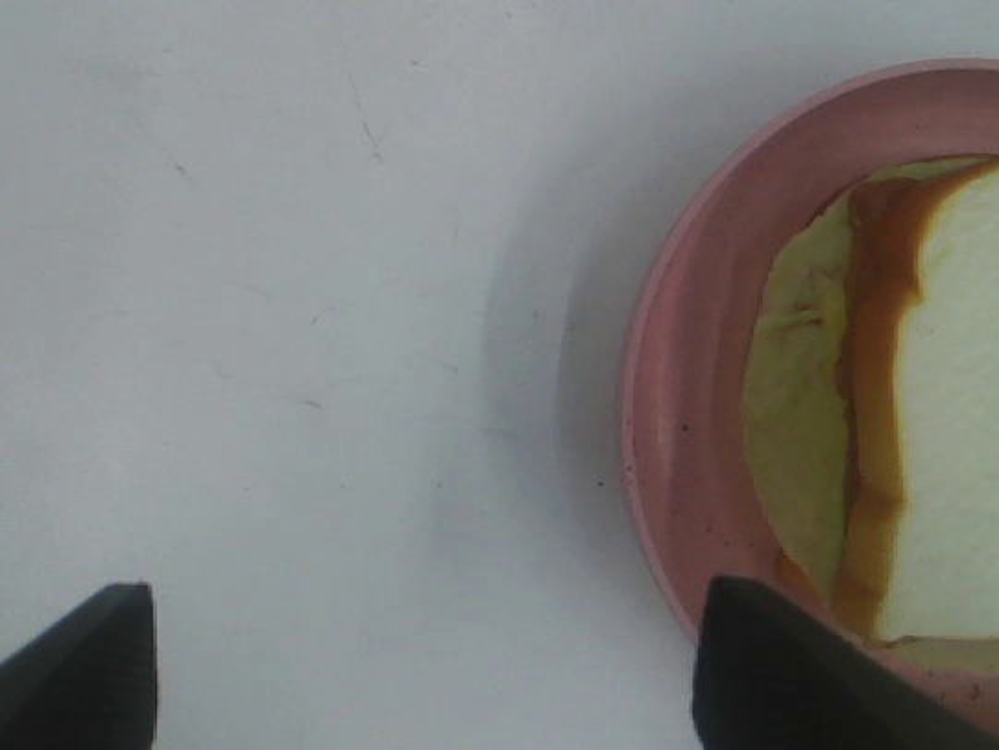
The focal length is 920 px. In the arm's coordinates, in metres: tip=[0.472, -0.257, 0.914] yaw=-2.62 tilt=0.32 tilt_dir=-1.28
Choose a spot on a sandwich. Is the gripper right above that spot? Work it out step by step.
Sandwich: pixel (927, 388)
Going straight down, the gripper lands at: (375, 479)
Error right in the picture ≈ 0.142 m
Error up in the picture ≈ 0.030 m
Picture right, in the arm's axes = (cos(yaw), sin(yaw)) = (cos(-2.62), sin(-2.62)) = (-0.867, -0.498)
Picture up, in the arm's axes = (-sin(yaw), cos(yaw)) = (0.498, -0.867)
Move = error right × picture right + error up × picture up = 0.142 × (-0.867, -0.498) + 0.030 × (0.498, -0.867) = (-0.108, -0.097) m
New position = tip + move = (0.472, -0.257) + (-0.108, -0.097) = (0.364, -0.354) m
Length of the move = √((-0.108)² + (-0.097)²) = 0.145 m
Lined up (within 0.02 m)? 0.145 ≥ 0.02, so no
